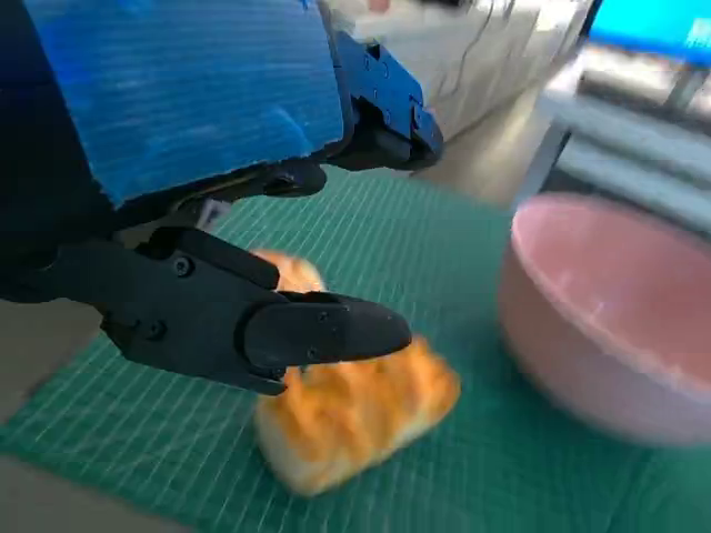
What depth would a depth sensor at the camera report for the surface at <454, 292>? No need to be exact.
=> approx. 15 inches
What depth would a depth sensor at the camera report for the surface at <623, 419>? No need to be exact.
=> approx. 9 inches
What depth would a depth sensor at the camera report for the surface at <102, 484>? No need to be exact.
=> approx. 8 inches
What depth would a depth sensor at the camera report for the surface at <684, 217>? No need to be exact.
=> approx. 33 inches
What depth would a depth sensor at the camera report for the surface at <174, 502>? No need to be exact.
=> approx. 8 inches
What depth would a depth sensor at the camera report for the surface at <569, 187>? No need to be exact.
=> approx. 37 inches
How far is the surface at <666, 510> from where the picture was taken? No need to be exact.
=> approx. 10 inches
